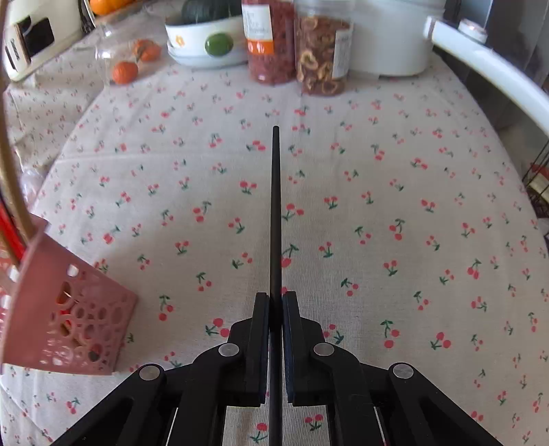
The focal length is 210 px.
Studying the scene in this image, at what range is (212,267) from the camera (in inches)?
6.73

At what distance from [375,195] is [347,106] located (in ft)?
0.38

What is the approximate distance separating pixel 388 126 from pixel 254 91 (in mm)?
152

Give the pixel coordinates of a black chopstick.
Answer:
(275, 206)

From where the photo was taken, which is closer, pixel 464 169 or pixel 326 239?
pixel 326 239

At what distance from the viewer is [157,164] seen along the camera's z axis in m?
0.22

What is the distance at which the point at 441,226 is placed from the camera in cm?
17.5

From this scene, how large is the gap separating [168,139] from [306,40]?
0.560 feet

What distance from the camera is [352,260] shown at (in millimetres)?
168

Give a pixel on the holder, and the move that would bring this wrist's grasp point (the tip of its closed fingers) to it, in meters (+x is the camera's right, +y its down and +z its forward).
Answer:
(69, 309), offset (-0.111, 0.005, -0.032)

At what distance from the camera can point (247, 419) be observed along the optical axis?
0.12 m

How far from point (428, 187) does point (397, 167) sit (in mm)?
34

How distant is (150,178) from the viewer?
21.0 cm

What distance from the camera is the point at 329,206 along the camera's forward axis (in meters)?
0.19

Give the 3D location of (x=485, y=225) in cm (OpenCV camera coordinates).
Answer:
(18.8, -0.5, 17.1)

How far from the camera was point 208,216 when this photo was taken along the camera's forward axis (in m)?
0.19

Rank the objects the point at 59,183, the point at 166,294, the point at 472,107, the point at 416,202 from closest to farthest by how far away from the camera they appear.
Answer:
the point at 166,294
the point at 416,202
the point at 59,183
the point at 472,107

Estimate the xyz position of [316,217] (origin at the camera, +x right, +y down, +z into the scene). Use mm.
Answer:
(30, -10, 185)

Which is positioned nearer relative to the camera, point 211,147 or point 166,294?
point 166,294

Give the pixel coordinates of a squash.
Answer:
[209,10]
